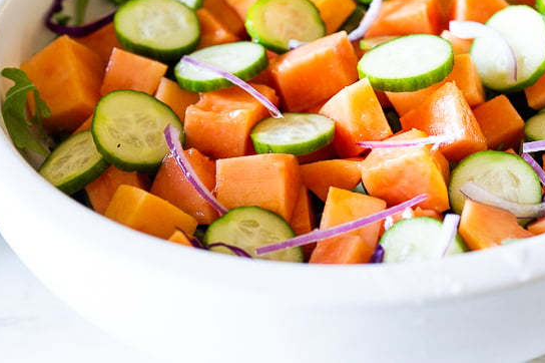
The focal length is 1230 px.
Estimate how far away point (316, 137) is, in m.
0.394
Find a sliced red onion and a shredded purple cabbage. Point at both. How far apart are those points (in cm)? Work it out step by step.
Sliced red onion: pixel (340, 229), depth ≈ 36.4 cm
Shredded purple cabbage: pixel (98, 21), depth ≈ 46.2 cm
Difference in the image plane ≈ 11.4 cm
Depth difference = 46.2 − 36.4 = 9.8 cm
Distance = √(difference in the image plane² + depth difference²) = √(11.4² + 9.8²) = 15.0 cm
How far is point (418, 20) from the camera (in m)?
0.442
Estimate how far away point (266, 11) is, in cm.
44.6
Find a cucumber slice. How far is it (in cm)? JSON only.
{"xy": [407, 62], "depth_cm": 40.7}
